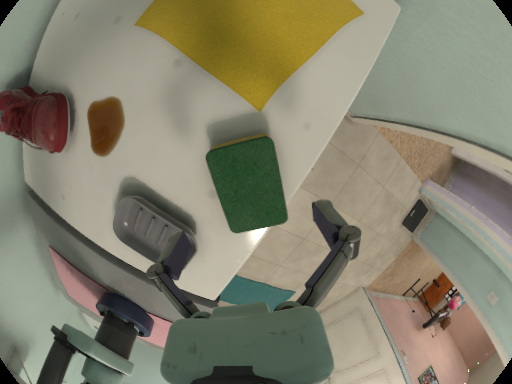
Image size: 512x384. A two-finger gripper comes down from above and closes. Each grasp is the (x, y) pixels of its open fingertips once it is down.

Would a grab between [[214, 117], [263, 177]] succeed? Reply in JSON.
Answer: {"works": false, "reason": "finger_hits_object"}

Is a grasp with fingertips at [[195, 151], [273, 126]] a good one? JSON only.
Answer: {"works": false, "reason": "off_balance"}

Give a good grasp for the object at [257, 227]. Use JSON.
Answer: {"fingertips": [[211, 190], [288, 172]]}

